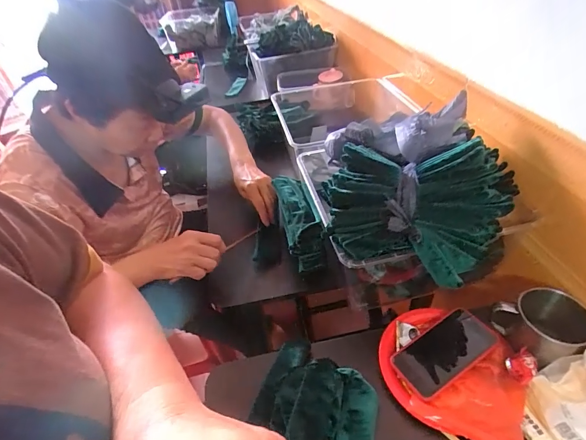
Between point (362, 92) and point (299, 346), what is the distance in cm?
73.2

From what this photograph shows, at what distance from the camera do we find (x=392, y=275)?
21.62 inches

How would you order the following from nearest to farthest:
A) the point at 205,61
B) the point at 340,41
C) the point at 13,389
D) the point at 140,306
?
1. the point at 13,389
2. the point at 140,306
3. the point at 340,41
4. the point at 205,61

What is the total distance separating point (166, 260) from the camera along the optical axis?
540 millimetres

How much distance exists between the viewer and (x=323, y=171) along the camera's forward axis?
80.6 cm

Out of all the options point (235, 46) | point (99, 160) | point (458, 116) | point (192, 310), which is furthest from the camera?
point (235, 46)

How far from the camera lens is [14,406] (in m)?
0.152

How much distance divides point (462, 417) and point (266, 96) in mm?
1149

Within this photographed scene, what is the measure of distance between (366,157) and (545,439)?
381 millimetres

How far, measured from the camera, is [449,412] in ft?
1.344

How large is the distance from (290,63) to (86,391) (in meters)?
1.045

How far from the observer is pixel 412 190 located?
0.414 m

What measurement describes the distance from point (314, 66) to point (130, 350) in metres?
1.026

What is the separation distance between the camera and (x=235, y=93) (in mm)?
1361

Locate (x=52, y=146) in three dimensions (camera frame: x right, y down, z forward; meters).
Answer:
(-0.474, -0.145, 0.673)

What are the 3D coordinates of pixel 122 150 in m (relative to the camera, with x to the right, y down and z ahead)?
(-0.322, -0.130, 0.644)

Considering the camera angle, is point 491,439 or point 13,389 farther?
point 491,439

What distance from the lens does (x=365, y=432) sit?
15.89 inches

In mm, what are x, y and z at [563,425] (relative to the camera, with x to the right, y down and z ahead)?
(302, 230, 382)

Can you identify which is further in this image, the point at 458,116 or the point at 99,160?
the point at 99,160

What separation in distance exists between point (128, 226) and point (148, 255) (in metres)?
0.254

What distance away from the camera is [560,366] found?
414 mm

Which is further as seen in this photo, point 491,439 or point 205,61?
point 205,61
